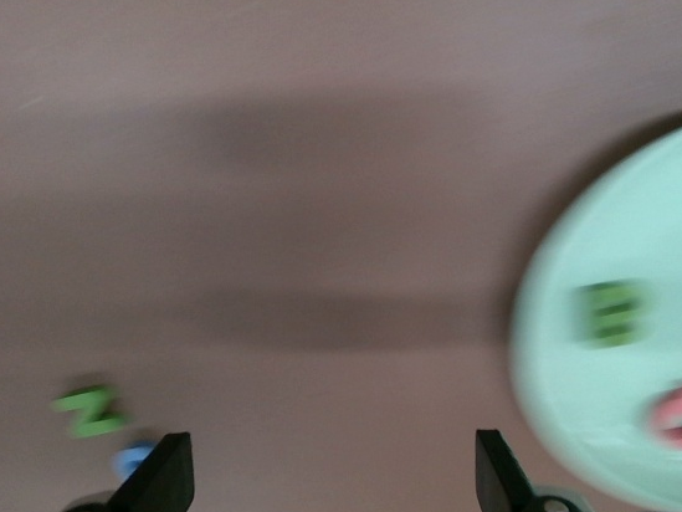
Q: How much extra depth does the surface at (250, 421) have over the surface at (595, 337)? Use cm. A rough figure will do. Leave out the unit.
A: 6
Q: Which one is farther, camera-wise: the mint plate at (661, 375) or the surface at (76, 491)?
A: surface at (76, 491)
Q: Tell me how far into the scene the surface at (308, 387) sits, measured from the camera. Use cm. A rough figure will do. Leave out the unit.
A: 27
